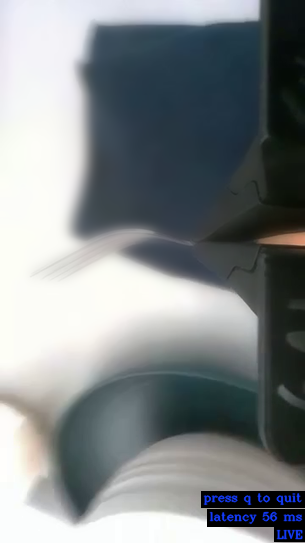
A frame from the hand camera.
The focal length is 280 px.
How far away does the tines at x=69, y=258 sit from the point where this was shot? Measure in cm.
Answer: Approx. 17.0 centimetres
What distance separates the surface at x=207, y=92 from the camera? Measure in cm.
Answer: Approx. 12.0 centimetres
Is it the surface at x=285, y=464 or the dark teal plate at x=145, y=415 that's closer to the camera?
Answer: The surface at x=285, y=464
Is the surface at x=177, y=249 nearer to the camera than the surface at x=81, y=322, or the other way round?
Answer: The surface at x=177, y=249
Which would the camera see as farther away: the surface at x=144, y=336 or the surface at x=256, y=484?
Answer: The surface at x=144, y=336
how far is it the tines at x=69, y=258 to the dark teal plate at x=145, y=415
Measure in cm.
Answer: Approx. 11.7 centimetres
